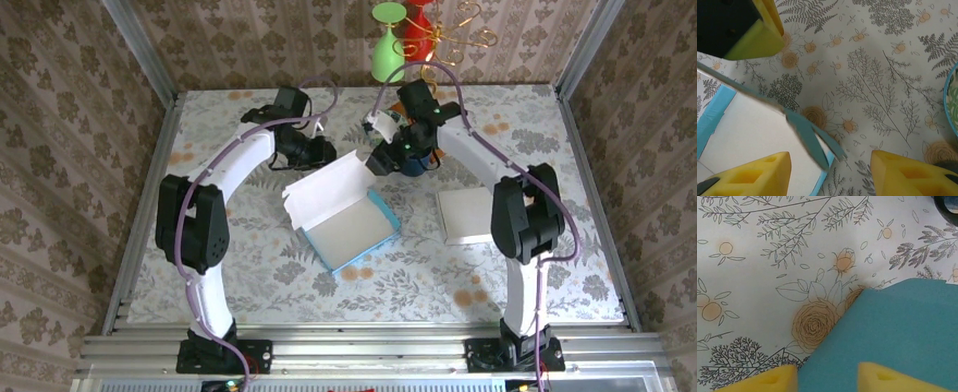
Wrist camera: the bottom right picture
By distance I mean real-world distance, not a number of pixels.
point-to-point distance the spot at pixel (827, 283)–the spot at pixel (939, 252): 0.123 m
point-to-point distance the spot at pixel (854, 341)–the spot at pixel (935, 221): 0.150 m
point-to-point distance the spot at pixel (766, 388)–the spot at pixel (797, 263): 0.138 m
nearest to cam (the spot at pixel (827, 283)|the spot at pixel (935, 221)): the spot at pixel (827, 283)
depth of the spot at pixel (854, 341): 0.187 m
